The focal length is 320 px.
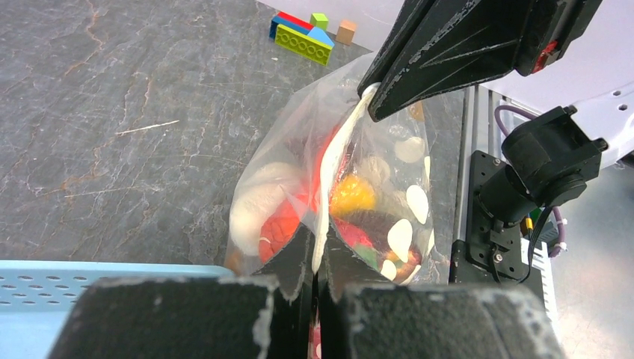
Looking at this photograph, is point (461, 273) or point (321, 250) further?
point (461, 273)

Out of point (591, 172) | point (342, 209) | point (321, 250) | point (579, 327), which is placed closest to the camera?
point (321, 250)

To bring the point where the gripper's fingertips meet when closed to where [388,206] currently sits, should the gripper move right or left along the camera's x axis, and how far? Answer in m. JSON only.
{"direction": "right", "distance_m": 0.044}

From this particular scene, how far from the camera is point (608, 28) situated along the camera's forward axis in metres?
0.513

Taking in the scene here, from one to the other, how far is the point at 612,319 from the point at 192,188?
0.513 metres

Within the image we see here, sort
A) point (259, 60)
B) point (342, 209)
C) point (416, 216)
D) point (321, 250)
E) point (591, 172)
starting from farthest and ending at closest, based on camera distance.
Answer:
point (259, 60) → point (591, 172) → point (416, 216) → point (342, 209) → point (321, 250)

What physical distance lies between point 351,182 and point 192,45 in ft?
1.356

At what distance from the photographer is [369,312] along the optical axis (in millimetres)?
32

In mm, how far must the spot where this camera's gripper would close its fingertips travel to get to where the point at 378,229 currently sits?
58

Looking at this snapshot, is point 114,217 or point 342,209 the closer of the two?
point 342,209

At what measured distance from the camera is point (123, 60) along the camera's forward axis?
0.429 metres

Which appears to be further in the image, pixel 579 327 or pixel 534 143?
pixel 579 327

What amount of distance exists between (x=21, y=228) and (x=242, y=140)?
0.224m

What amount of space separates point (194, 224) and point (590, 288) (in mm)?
483

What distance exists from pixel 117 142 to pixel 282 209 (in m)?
0.276

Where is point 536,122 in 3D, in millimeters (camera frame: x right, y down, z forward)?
(229, -62, 343)

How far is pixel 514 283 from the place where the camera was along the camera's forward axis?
0.373 m

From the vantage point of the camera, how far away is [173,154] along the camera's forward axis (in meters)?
0.364

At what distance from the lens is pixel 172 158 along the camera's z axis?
14.21 inches

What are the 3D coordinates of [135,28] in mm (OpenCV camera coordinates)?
(-275, -224, 473)

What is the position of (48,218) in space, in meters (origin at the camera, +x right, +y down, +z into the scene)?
(-0.249, 0.034, 0.292)

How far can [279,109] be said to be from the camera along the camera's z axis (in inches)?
17.69

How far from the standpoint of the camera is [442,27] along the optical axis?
14.3cm

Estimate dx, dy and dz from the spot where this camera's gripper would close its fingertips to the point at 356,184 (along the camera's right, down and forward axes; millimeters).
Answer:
(23, -16, 47)

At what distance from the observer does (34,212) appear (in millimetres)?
291

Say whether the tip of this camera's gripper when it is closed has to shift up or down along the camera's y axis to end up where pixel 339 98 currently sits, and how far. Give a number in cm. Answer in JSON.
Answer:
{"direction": "up", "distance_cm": 7.0}

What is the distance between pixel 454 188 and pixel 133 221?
39.3 cm
